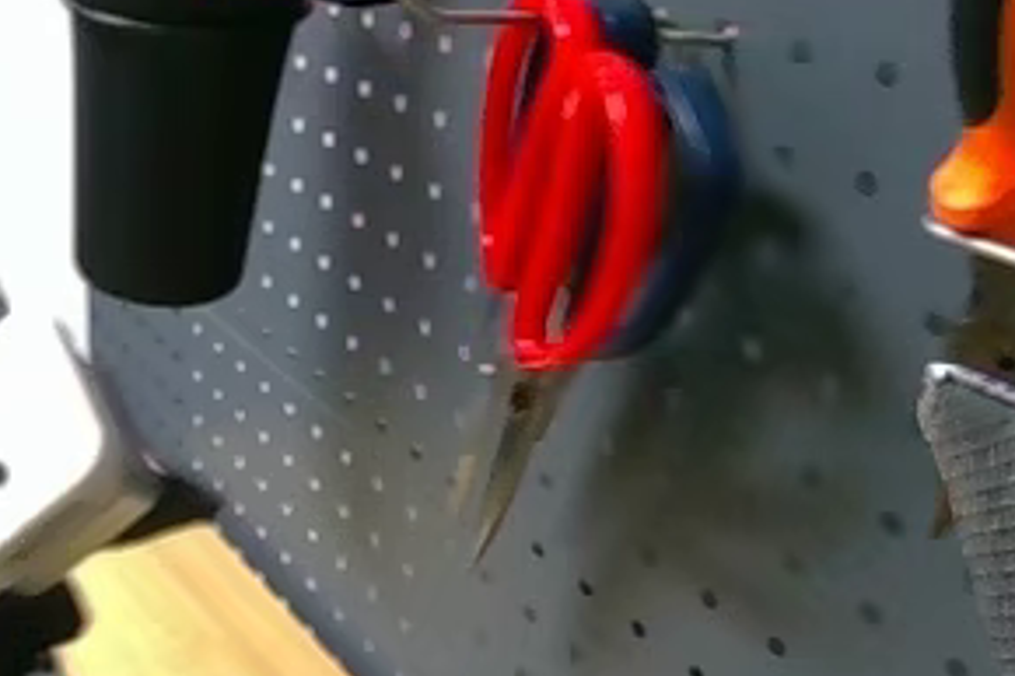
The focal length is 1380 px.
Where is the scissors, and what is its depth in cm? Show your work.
Location: (600, 211)
Opposite edges: (485, 270), (695, 274)
Apparent size = √((695 - 485)² + (274 - 270)²) = 210 px
Real size ≈ 5.1 cm
Distance from the camera = focal length × real size / apparent size = 1380 × 5.1 / 210 = 33.5 cm
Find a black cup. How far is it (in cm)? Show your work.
Location: (180, 47)
Opposite edges: (78, 108), (271, 108)
Apparent size = 271 - 78 = 193 px
Real size ≈ 6.3 cm
Distance from the camera = focal length × real size / apparent size = 1380 × 6.3 / 193 = 45.0 cm
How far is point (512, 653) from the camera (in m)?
0.480
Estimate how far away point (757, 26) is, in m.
0.326
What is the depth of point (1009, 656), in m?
0.095
